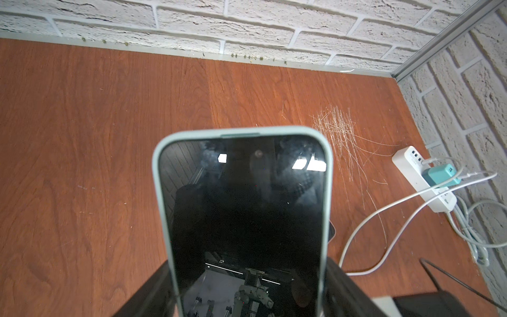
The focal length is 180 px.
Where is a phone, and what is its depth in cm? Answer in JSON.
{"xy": [247, 264], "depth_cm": 8.7}
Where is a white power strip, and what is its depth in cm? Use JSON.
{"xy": [407, 159], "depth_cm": 42.3}
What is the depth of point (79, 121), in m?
0.296
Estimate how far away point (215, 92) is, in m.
0.380
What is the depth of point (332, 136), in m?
0.425
